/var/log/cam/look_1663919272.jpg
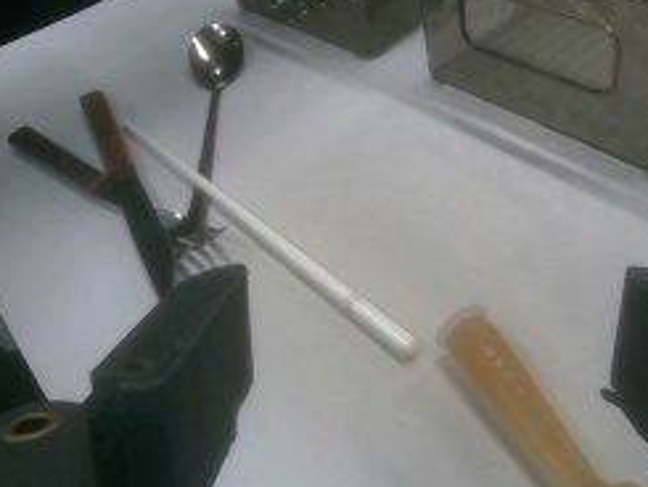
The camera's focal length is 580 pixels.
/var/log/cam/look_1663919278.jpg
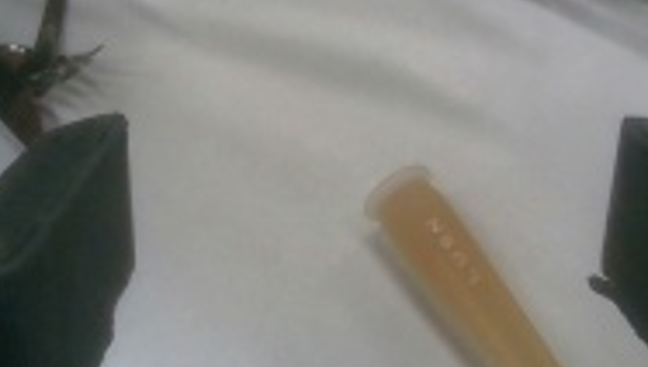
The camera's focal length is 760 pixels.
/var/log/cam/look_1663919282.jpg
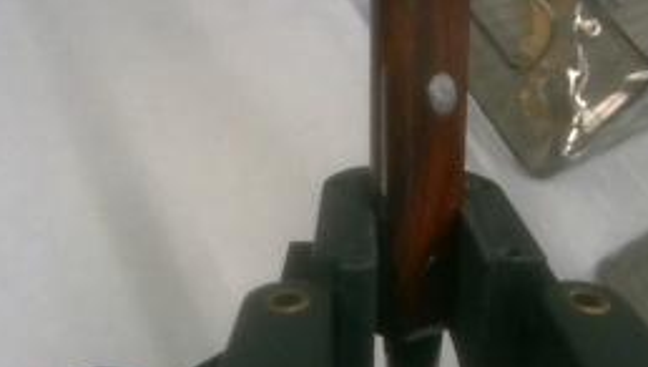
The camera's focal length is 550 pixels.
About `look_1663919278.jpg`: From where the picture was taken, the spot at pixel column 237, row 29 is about 0.266 meters away.
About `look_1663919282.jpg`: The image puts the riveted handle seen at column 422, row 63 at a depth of 0.073 meters.
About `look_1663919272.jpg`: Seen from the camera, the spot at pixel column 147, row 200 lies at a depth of 0.301 meters.
